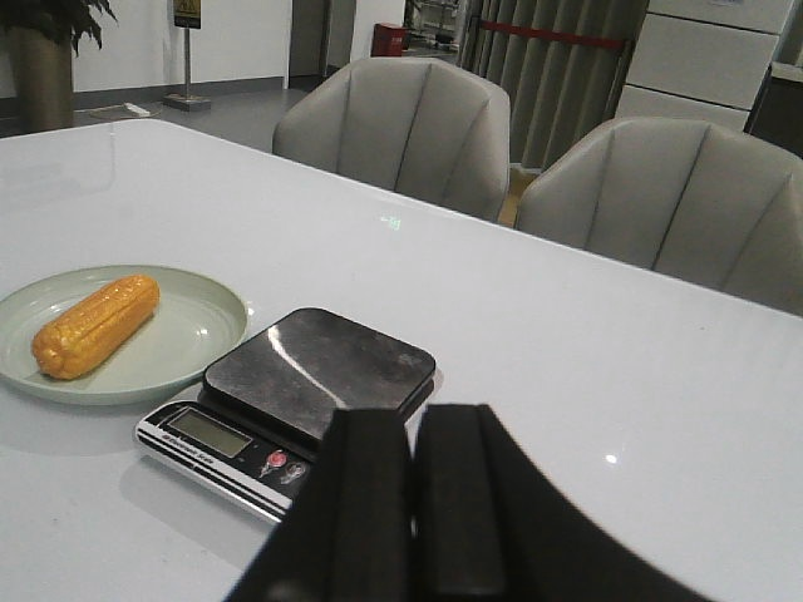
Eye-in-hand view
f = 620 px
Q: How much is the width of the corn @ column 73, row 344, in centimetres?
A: approx. 4.5 centimetres
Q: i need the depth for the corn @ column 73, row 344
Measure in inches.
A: approx. 17.3 inches
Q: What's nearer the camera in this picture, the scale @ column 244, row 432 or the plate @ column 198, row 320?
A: the scale
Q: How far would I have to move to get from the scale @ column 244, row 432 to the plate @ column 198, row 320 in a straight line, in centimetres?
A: approx. 17.3 centimetres
